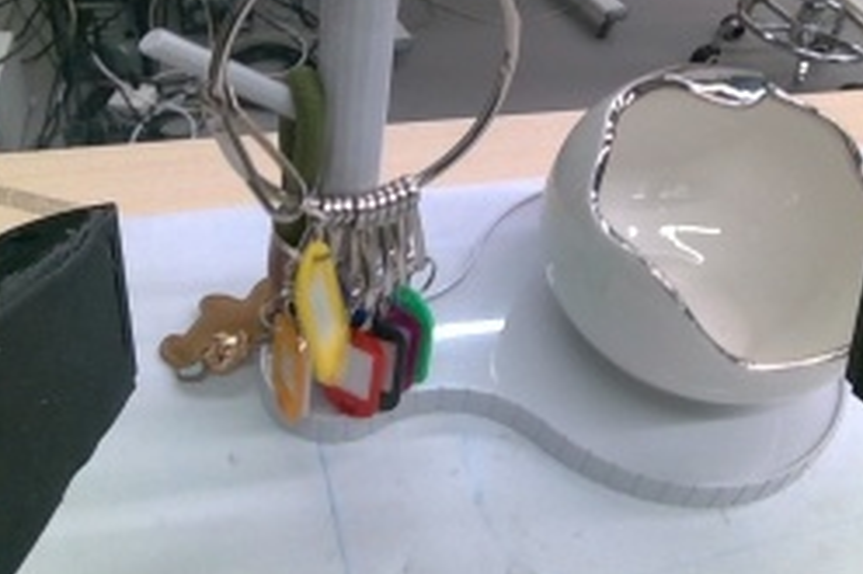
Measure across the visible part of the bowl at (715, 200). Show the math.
Actual size ≈ 12.3 cm
Opposite edges: (665, 391), (746, 75)
Size in pixels = √((746 - 665)² + (391 - 75)²) = 326 px
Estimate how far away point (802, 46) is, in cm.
169.9
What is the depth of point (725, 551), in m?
0.275
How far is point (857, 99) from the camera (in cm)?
55.8
